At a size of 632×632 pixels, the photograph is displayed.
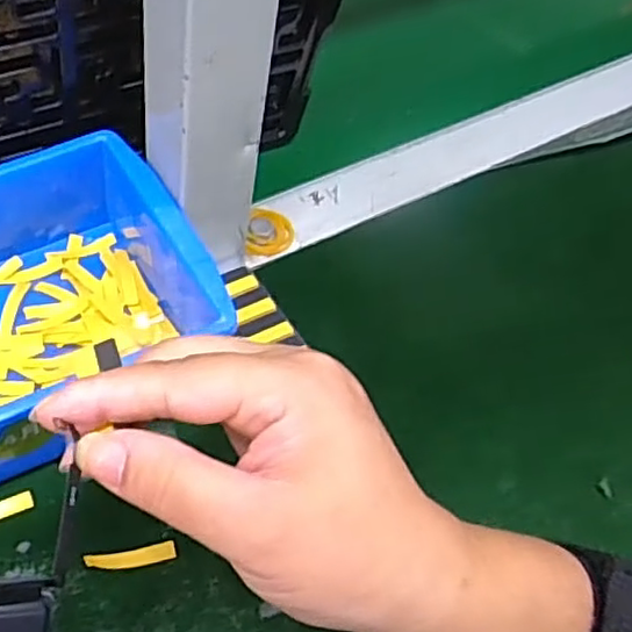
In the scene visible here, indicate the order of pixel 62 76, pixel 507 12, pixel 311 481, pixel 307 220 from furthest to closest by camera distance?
pixel 507 12, pixel 307 220, pixel 62 76, pixel 311 481

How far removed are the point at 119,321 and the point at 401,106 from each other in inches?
32.31

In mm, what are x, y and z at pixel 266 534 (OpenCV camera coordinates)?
(-13, 56, 190)

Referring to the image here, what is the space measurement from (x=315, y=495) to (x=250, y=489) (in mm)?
17

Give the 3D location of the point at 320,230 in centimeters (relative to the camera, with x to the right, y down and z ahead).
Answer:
(0.1, -4.8, 43.7)

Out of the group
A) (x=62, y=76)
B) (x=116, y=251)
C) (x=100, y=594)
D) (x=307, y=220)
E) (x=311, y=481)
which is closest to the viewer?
(x=311, y=481)

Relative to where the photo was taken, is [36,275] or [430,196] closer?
[36,275]

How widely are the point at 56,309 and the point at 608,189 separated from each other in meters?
0.334

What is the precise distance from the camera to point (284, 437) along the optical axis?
200mm

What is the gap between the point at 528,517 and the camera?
0.351 metres

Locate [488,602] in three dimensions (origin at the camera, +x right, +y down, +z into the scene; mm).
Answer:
(47, 79, 213)

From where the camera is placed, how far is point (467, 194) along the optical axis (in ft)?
1.558

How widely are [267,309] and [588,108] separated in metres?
0.286

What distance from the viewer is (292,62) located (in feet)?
1.383

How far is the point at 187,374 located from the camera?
0.673 feet

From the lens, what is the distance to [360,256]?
43.1 centimetres

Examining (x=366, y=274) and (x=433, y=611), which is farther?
(x=366, y=274)

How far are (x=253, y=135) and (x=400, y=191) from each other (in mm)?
150

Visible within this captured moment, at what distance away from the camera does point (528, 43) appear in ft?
3.191

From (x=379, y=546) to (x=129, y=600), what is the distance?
0.145 meters

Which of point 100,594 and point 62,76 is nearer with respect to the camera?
point 100,594

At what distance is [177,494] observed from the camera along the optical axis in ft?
0.630

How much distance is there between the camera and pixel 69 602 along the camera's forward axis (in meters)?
0.291
